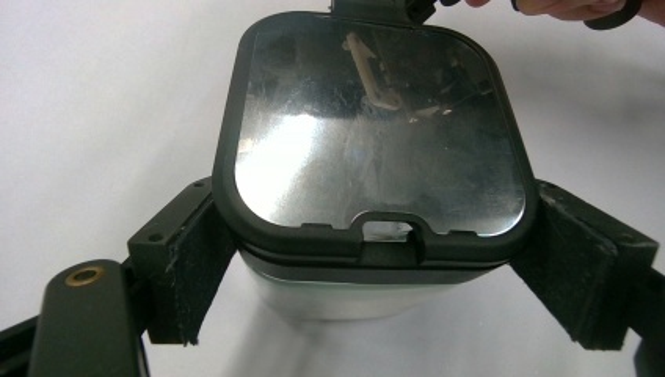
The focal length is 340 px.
### Say which is nearer to the lens: point <344, 40> or point <223, 327>. Answer in JSON.
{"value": "point <344, 40>"}

### Depth of point <115, 129> from the viewer, in cm? Answer in JSON.
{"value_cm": 17.4}

### I'd like the distance from the camera to point <87, 90>. Use cm. Answer in JSON.
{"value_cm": 18.4}

### Is the gap between the camera and point <140, 255> smaller than 3 cm? Answer in JSON.
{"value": false}

### Give me the range from the camera to point <46, 63>. Use cm. Answer in JSON.
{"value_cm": 18.9}

### Could you estimate how far point <207, 29> is from the camera, in cm? Answer in JSON.
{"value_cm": 21.4}

### What's the distance between point <87, 90> and point <140, 255>, in cm? Answer in JSON.
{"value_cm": 16.7}

